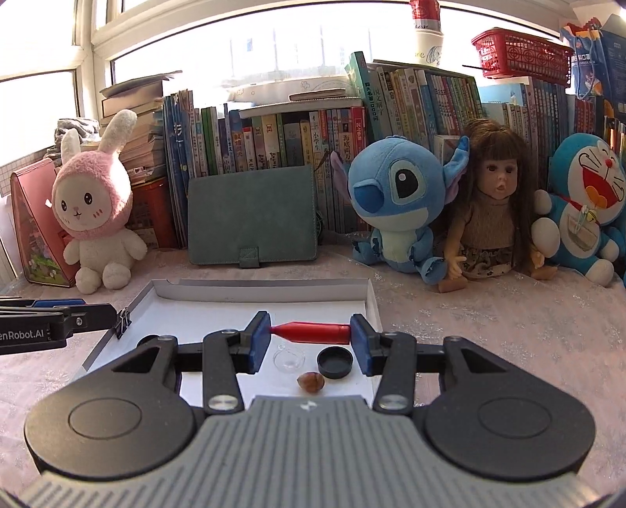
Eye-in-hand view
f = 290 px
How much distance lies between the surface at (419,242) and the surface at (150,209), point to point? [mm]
The surface at (150,209) lies at a distance from the surface at (419,242) of about 466 millimetres.
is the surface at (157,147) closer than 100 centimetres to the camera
Yes.
